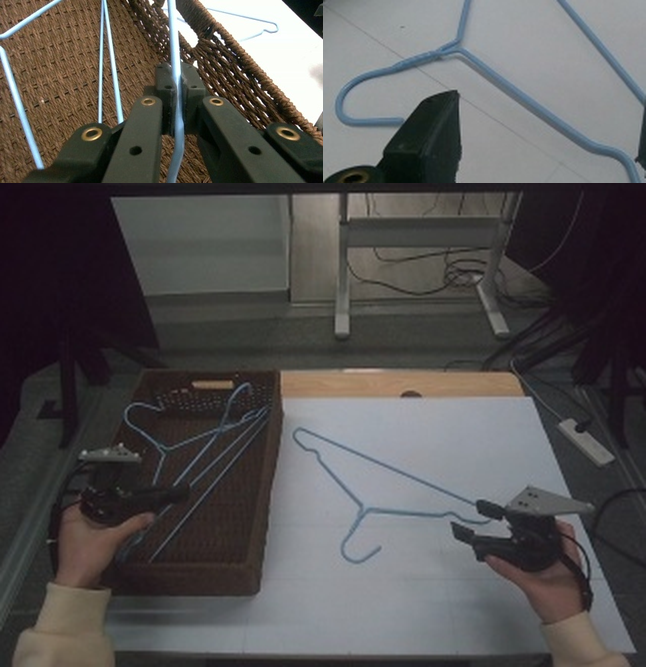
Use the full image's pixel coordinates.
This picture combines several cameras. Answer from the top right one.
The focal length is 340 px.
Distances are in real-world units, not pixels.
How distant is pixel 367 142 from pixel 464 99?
0.069 meters

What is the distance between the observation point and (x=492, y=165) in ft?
0.664

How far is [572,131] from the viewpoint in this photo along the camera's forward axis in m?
0.208

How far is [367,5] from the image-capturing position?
13.19 inches

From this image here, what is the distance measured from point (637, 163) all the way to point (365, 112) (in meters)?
0.184

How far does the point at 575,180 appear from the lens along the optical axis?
0.187 m

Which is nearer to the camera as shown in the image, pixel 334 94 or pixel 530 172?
pixel 530 172

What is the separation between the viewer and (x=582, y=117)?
0.703 ft

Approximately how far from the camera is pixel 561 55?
254 millimetres

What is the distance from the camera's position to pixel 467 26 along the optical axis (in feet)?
0.960

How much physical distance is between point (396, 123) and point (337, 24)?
0.141m

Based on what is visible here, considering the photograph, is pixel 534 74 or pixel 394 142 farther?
pixel 534 74

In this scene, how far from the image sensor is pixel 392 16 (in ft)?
1.042

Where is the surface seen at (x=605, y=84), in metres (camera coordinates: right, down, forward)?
(0.085, -0.005, 0.228)

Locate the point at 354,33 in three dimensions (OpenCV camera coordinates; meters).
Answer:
(-0.113, -0.051, 0.309)

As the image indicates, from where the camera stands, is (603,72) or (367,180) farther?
(603,72)

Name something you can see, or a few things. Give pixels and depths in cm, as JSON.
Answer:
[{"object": "sheet", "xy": [541, 99], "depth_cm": 22.8}]

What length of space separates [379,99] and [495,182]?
0.110 metres
